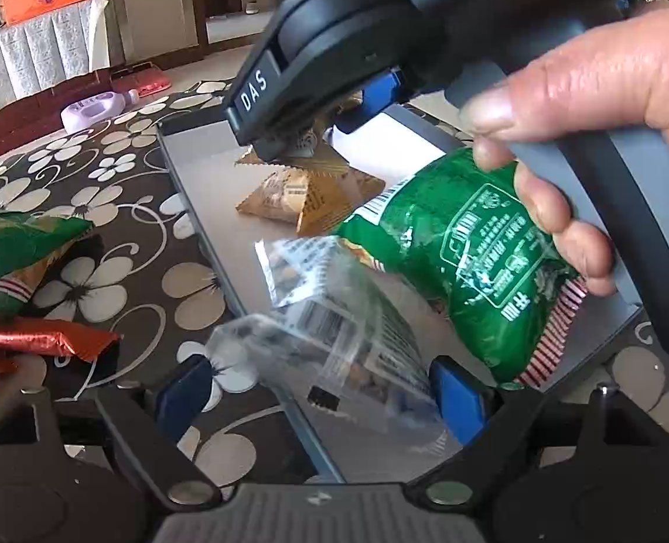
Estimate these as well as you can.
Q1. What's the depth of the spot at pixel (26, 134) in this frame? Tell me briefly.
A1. The spot at pixel (26, 134) lies at roughly 136.8 centimetres from the camera.

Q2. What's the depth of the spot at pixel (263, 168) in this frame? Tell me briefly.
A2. The spot at pixel (263, 168) lies at roughly 31.5 centimetres from the camera.

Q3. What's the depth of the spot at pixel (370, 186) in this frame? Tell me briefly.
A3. The spot at pixel (370, 186) lies at roughly 24.2 centimetres from the camera.

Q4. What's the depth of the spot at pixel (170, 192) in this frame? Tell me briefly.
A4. The spot at pixel (170, 192) lies at roughly 30.4 centimetres from the camera.

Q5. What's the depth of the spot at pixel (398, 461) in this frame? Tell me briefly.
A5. The spot at pixel (398, 461) lies at roughly 16.0 centimetres from the camera.

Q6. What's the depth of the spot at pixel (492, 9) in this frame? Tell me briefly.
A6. The spot at pixel (492, 9) lies at roughly 8.3 centimetres from the camera.

